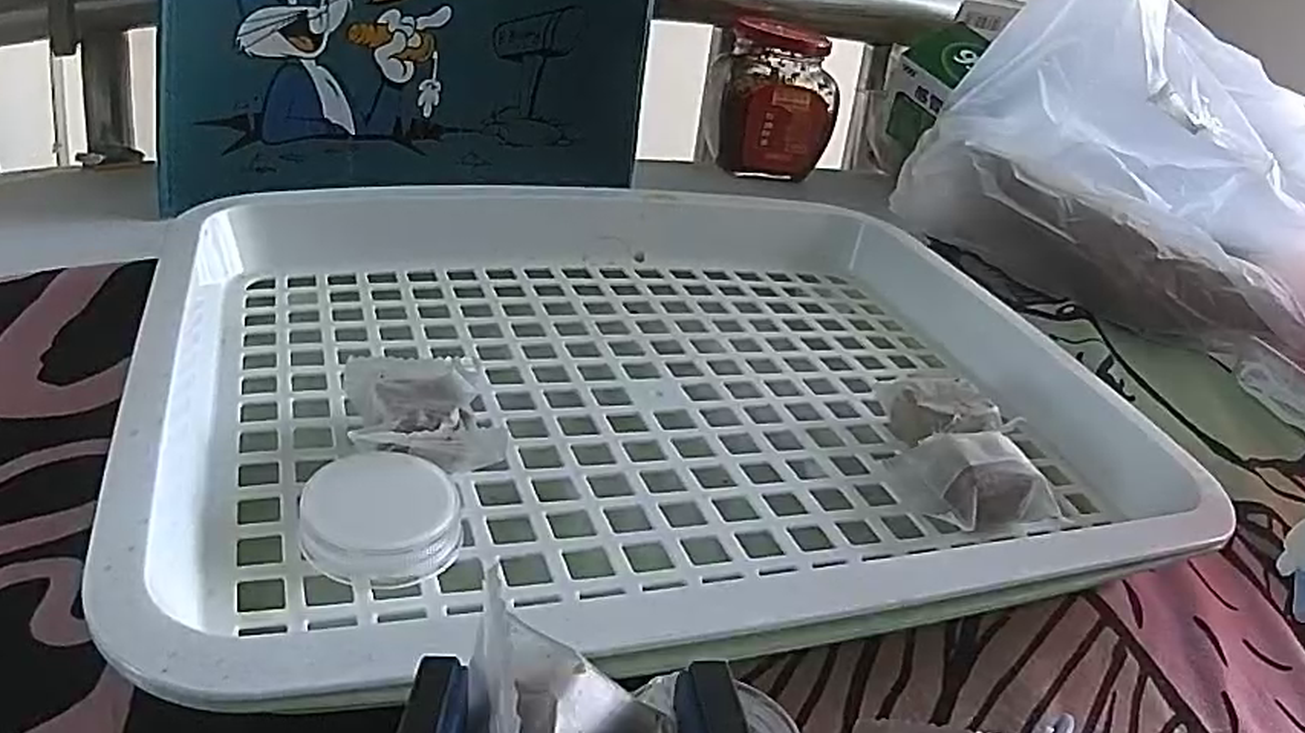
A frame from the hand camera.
Prompt: Quick check: width of the lid @ 377,517, in centimeters? Tell me briefly.
Response: The width of the lid @ 377,517 is 3.8cm.

Prompt: Hey, which is nearer the camera, the lid @ 377,517 or the red-lidded jar @ 776,97? Tell me briefly.
Response: For the lid @ 377,517 versus the red-lidded jar @ 776,97, closer to the camera is the lid.

